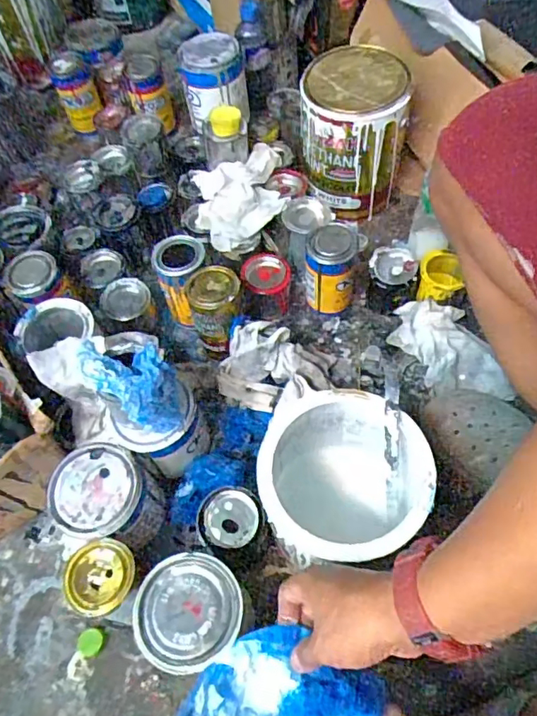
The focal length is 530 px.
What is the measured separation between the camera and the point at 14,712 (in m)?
0.59

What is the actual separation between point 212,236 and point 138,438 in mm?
348

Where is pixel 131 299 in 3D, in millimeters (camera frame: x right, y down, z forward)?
(-201, -86, 780)

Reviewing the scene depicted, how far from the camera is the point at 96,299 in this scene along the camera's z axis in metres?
0.79

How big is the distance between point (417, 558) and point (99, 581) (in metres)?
0.34

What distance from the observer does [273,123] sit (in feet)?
3.14

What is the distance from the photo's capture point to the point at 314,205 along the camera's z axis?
82.4 centimetres

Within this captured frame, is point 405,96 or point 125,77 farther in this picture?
point 125,77

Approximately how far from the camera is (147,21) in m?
1.29

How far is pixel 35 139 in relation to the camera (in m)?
1.02

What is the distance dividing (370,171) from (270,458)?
523mm

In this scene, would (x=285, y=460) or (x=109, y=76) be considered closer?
(x=285, y=460)

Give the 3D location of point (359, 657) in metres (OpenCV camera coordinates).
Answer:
(0.065, 0.213, 0.378)

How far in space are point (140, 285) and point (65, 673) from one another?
50.6 centimetres

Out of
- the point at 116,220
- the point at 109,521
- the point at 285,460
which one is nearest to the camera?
the point at 109,521

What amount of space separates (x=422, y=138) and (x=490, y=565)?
2.529ft

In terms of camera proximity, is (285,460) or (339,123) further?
(339,123)

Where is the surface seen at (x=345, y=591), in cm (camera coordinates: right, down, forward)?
(5.8, 17.5, 39.6)

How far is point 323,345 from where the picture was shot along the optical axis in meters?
0.80

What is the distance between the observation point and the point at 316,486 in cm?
65.0

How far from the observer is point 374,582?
390 mm

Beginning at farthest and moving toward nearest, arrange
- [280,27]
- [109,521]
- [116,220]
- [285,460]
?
[280,27]
[116,220]
[285,460]
[109,521]

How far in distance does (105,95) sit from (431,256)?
0.68 meters
